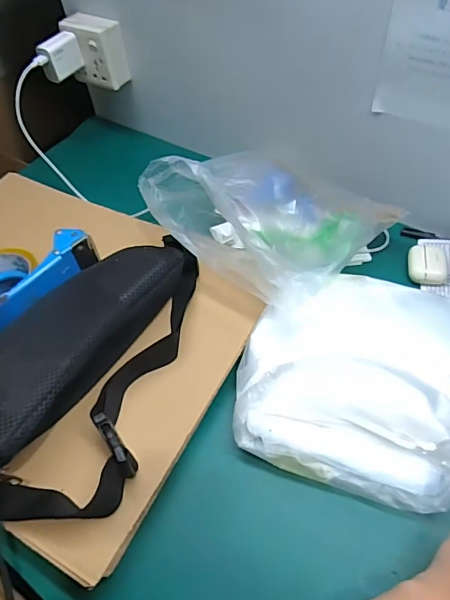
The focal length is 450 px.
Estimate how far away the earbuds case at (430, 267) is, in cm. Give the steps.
Opposite edges: (427, 245), (427, 285)
True size: about 4.9 cm
Size in pixels = 285 - 245 = 40 px
Distance from the camera = focal length * true size / size in pixels = 450 * 4.9 / 40 = 55.1 cm
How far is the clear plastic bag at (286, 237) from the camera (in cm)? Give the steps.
Opposite edges: (138, 178), (351, 258)
True size: about 27.0 cm
Size in pixels = sqrt((351 - 138)^2 + (258 - 178)^2) = 228 px
Distance from the camera = focal length * true size / size in pixels = 450 * 27.0 / 228 = 53.3 cm
